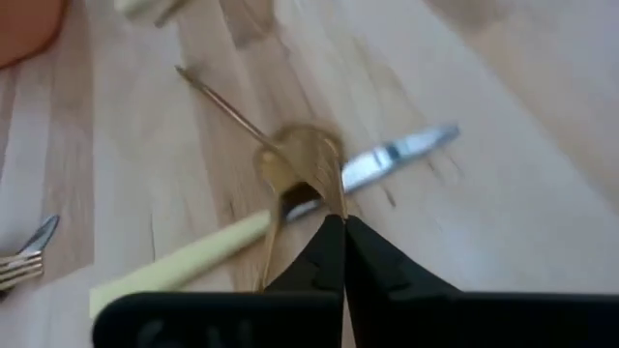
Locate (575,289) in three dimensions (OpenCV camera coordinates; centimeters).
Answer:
(10.3, 4.5, 12.2)

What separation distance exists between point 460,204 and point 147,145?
0.21m

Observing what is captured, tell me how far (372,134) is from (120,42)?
0.873 feet

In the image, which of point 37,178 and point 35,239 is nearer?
point 35,239

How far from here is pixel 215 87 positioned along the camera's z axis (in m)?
0.23

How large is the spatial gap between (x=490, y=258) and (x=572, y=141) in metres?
0.07

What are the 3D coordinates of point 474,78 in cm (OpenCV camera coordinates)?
(8.9, -5.3, 17.2)

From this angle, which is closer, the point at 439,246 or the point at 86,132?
the point at 439,246

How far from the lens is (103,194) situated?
21.7 cm

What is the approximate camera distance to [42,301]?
194 millimetres

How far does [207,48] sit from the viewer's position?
25.1 centimetres

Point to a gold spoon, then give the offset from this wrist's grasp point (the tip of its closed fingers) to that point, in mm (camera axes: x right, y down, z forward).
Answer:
(302, 164), offset (-17, -24, 68)

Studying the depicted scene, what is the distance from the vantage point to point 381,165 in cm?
16.6

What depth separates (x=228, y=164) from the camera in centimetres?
19.6

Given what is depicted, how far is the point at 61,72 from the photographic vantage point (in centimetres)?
29.9

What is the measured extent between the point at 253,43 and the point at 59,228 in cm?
19.2

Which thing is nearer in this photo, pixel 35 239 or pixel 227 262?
pixel 227 262

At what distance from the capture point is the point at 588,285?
0.12 metres
